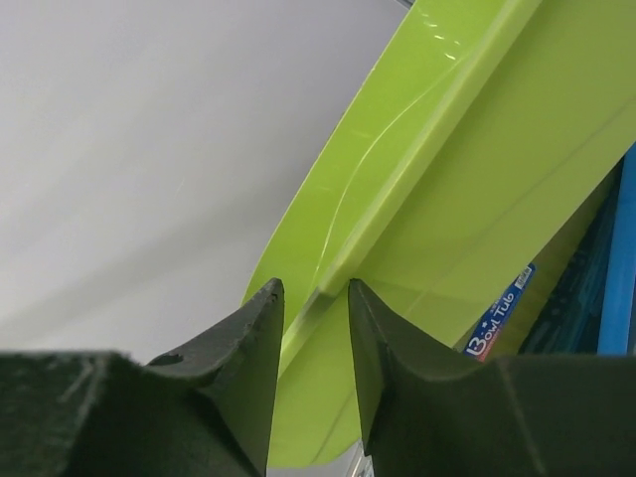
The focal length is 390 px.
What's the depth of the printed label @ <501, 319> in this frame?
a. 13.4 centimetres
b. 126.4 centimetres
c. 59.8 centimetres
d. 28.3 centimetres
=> d
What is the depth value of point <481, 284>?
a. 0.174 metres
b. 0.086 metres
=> a
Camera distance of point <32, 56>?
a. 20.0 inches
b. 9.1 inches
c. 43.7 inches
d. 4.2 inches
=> a
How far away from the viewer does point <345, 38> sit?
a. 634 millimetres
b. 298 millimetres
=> a
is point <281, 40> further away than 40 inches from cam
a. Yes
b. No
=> b
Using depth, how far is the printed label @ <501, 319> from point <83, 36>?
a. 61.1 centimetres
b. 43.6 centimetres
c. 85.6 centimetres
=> a
